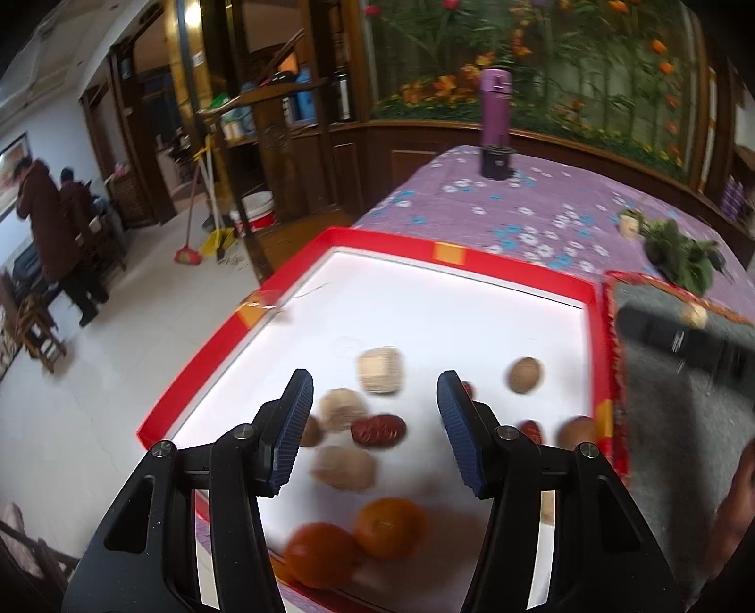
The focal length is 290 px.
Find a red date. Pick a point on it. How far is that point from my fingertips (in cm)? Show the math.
Where the fingertips would meet: at (373, 384), depth ≈ 13.1 cm
Red date: at (381, 431), depth ≈ 14.6 cm
Forward = object depth - fingertip depth = 14.6 - 13.1 = 1.5 cm
Right of the fingertips ≈ 0.4 cm
Down from the fingertips ≈ 3.1 cm
Straight-line distance = sqrt(forward^2 + right^2 + down^2) = sqrt(1.5^2 + 0.4^2 + 3.1^2) = 3.5 cm
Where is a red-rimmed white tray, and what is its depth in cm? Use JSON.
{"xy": [470, 311], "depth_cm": 22.1}
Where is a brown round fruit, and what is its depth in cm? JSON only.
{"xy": [525, 373], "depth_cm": 15.5}
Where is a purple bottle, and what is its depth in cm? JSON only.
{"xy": [496, 79], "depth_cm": 39.9}
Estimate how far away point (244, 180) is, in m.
1.85
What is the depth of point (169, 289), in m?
1.66
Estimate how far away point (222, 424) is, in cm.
16.6
